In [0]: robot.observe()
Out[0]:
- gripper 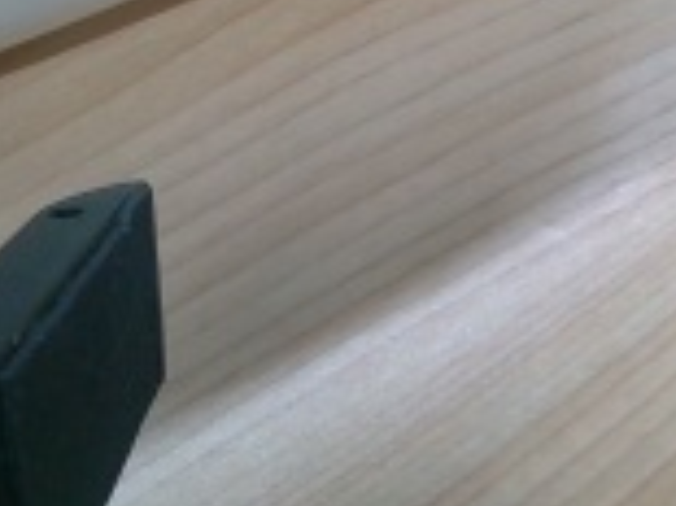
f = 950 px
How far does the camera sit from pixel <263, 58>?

~7.1 inches

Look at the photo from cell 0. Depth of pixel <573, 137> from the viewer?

~6.8 inches

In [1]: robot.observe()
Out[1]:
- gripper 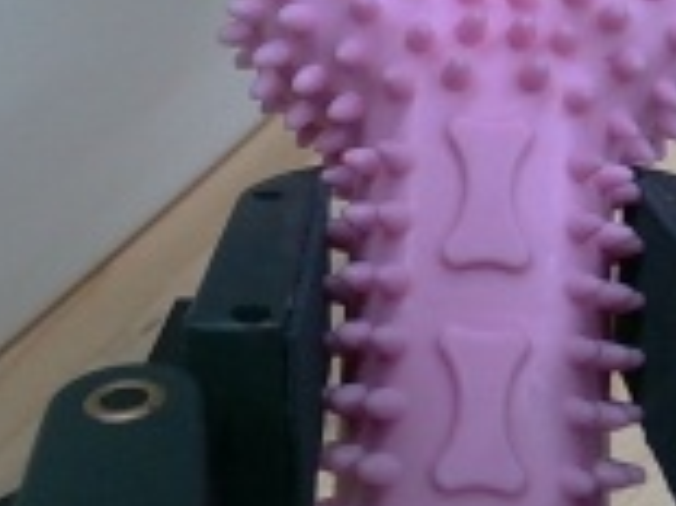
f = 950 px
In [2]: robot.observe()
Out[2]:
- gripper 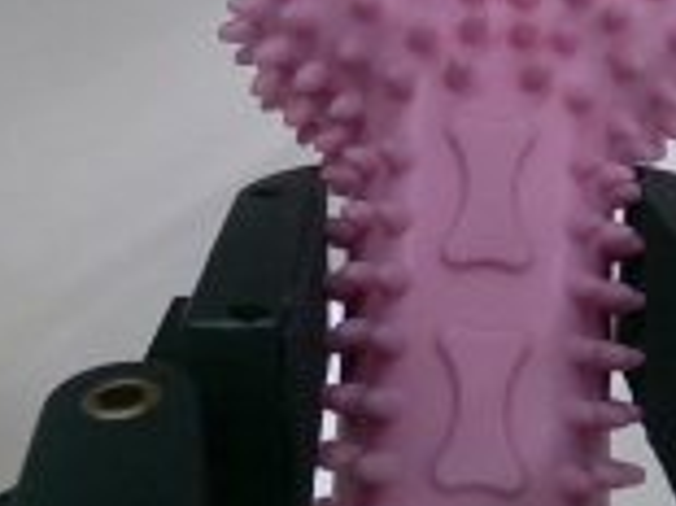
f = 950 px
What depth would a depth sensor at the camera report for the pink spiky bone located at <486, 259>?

~3.0 inches

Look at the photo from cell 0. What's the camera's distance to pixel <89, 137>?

~6.8 inches

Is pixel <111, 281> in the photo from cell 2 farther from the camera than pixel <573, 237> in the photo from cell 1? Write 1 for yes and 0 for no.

1

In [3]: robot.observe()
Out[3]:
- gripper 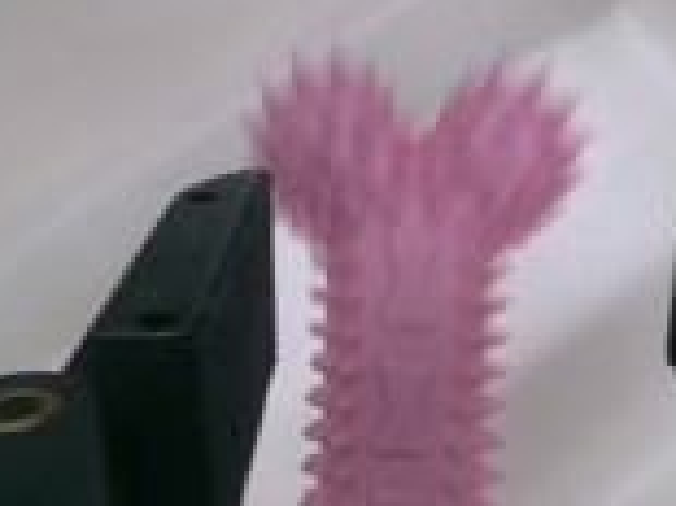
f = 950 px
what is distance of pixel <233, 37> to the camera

~10.0 inches

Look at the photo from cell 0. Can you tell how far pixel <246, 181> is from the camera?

~6.6 inches

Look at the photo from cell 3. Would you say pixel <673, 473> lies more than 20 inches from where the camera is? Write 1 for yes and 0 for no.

0

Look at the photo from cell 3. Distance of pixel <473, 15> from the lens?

~10.7 inches

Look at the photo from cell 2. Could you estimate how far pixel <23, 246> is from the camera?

~9.7 inches

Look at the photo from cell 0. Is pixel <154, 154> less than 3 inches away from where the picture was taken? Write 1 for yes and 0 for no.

0

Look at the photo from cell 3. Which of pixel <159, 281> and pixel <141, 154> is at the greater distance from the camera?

pixel <141, 154>

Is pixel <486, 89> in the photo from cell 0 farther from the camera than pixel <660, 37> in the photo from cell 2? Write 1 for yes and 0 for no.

1

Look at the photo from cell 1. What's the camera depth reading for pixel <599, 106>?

~3.3 inches

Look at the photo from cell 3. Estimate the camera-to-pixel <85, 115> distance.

~9.6 inches

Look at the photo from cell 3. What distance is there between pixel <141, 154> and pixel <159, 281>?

~7.1 inches

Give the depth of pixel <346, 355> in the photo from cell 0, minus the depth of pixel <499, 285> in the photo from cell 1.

2.9 inches

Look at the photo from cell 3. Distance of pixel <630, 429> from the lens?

~9.4 inches

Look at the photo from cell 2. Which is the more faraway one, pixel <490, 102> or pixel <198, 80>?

pixel <198, 80>

